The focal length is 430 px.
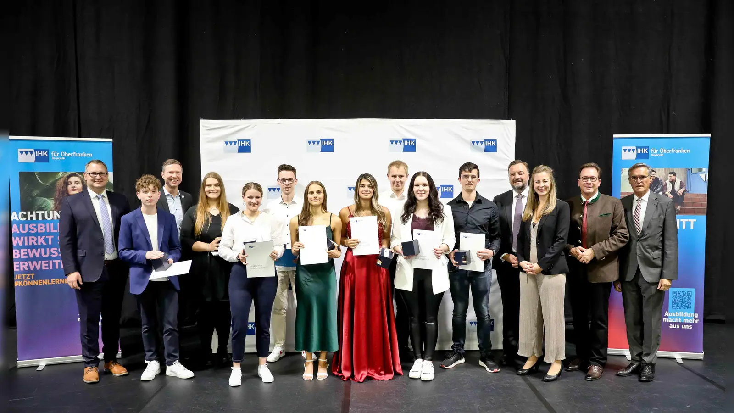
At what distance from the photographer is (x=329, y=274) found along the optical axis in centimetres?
361

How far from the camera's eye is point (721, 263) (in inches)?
214

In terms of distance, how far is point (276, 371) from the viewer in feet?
12.7

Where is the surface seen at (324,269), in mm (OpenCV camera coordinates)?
(-352, 523, 3590)

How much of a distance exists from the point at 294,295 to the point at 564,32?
4516mm

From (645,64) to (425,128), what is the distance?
306cm

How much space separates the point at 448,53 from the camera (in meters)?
5.33

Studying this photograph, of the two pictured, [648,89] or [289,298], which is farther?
[648,89]

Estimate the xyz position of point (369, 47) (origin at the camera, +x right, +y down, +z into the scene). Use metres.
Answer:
(0.03, -1.97, 5.38)

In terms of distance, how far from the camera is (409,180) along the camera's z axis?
14.9 ft

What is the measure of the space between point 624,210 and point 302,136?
307cm

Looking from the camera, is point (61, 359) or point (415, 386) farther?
point (61, 359)

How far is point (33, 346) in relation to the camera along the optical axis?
4.01 meters

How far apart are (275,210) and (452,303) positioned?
2070 millimetres

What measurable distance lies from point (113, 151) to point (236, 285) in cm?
290

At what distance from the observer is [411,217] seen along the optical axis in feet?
11.7

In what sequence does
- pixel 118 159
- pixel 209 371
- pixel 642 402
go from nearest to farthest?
pixel 642 402 < pixel 209 371 < pixel 118 159

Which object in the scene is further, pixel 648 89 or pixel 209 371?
pixel 648 89

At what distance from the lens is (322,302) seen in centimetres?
358

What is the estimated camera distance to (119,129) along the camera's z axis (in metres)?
5.18

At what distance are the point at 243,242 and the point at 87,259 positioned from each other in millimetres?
1328

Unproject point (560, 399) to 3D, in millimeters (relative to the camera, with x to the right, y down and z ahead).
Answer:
(1451, 1448, 3244)

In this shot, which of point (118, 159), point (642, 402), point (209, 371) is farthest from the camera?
point (118, 159)
